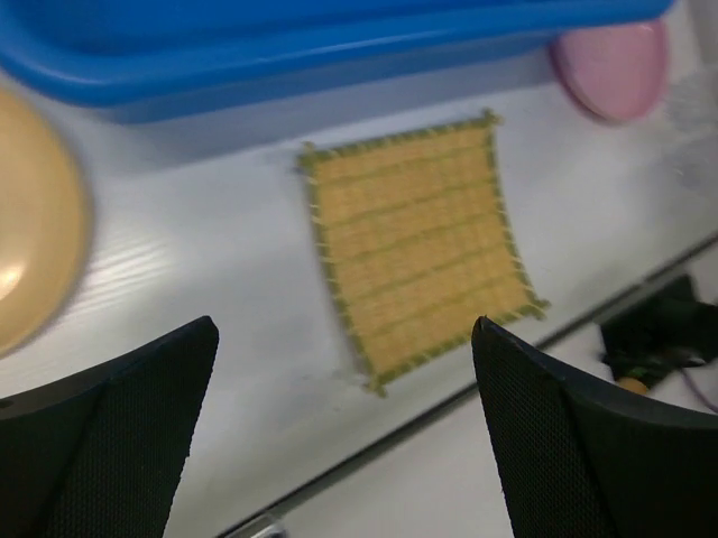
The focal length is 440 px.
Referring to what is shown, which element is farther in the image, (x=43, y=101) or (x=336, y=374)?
(x=336, y=374)

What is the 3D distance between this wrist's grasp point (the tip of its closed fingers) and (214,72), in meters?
0.14

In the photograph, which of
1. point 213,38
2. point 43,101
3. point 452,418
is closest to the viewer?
point 43,101

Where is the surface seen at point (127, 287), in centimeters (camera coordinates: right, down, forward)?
(-16.6, 1.0, 31.4)

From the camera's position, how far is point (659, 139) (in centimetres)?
59.0

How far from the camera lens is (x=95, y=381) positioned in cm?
9.0

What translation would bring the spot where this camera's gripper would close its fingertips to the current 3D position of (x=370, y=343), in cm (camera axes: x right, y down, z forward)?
(1.6, 4.5, 23.5)

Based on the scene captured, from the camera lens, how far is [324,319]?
14.93 inches

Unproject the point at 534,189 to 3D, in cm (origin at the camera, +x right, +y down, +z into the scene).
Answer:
(19.5, -9.3, 48.8)

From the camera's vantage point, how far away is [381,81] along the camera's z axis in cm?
40.6

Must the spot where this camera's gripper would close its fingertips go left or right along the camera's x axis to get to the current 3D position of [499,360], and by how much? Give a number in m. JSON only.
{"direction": "right", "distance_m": 0.044}

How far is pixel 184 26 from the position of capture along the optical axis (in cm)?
32.9

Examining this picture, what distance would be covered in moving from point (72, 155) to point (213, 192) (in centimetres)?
9.6

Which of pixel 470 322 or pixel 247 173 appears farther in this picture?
pixel 470 322

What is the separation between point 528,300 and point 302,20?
0.34 m

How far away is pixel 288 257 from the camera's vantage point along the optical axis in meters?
0.37

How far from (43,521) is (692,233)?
2.523 ft

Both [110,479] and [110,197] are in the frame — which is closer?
[110,479]

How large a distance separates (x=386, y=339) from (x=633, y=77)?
48.5cm

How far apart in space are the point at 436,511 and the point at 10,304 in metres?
0.39

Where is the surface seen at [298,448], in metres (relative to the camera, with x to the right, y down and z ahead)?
(-0.050, 0.147, 0.368)

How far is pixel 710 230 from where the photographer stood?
64.2 cm

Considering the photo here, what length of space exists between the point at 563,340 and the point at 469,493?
0.20 m

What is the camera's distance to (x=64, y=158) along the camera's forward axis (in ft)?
0.96

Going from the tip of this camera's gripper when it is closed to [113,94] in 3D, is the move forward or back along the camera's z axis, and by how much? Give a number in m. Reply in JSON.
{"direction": "forward", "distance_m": 0.043}

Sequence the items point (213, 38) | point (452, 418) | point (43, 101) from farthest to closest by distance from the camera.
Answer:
point (452, 418) → point (213, 38) → point (43, 101)

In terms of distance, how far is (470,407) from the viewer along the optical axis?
0.44 m
